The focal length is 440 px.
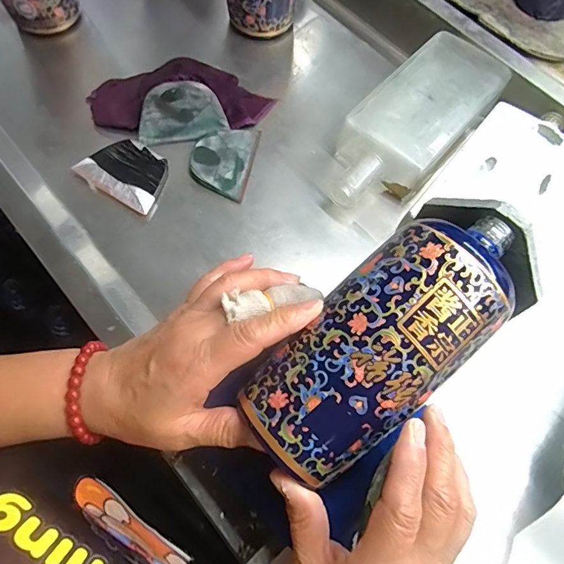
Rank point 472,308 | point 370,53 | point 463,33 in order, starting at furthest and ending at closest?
point 370,53
point 463,33
point 472,308

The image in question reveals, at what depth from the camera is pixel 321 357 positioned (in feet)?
0.767

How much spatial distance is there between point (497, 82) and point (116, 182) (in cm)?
38.4

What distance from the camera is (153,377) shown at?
9.73 inches

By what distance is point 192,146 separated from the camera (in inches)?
16.82

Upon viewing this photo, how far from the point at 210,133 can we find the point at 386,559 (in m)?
0.376

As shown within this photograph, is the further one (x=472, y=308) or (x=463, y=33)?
(x=463, y=33)

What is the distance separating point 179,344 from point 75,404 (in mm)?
74

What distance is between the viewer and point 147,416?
0.804ft

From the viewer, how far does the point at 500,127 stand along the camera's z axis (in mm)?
403

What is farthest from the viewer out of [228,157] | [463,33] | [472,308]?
[463,33]

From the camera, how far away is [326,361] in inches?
9.14

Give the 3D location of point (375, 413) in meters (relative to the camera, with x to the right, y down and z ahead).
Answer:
(0.049, 0.070, 0.230)

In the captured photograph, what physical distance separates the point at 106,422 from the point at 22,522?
0.205ft

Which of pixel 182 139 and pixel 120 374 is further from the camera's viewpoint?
pixel 182 139

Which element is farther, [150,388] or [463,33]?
[463,33]

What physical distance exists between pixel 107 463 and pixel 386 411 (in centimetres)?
22.2

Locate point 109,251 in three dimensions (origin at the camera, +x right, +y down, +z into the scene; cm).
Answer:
(-15.2, -2.7, 38.4)

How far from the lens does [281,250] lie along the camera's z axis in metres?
0.393

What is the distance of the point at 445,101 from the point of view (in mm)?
414

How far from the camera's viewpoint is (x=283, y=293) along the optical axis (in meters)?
0.273

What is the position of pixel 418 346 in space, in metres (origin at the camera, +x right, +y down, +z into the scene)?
(0.071, 0.033, 0.227)

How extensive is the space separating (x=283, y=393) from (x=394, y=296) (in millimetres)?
79
